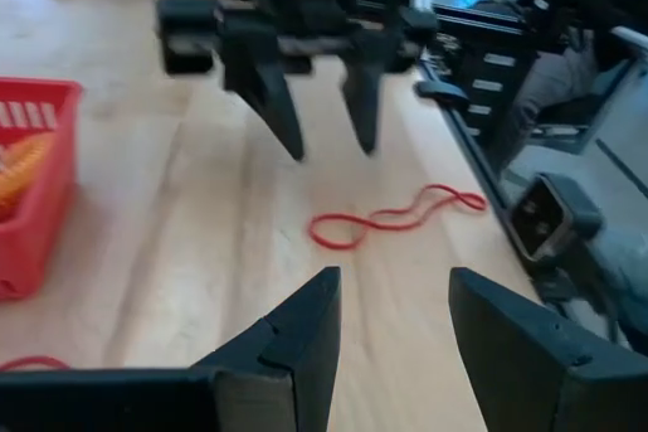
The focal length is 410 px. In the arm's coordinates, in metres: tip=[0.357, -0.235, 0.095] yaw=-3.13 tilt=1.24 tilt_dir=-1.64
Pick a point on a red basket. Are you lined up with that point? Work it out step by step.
Red basket: pixel (8, 108)
Where the gripper would land, going straight down: (327, 430)
Offset right in the picture ≈ -0.190 m
Offset up in the picture ≈ 0.126 m
Picture right, in the arm's axes = (cos(yaw), sin(yaw)) = (cos(-3.13), sin(-3.13)) = (-1.000, -0.012)
Picture up, in the arm's axes = (-sin(yaw), cos(yaw)) = (0.012, -1.000)
Move = offset right * picture right + offset up * picture up = -0.190 * (-1.000, -0.012) + 0.126 * (0.012, -1.000) = (0.192, -0.124) m
New position = tip + move = (0.357, -0.235) + (0.192, -0.124) = (0.549, -0.359) m
Distance to move = sqrt(0.192^2 + (-0.124)^2) = 0.229 m
Lined up (within 0.02 m)? 0.229 >= 0.02, so no
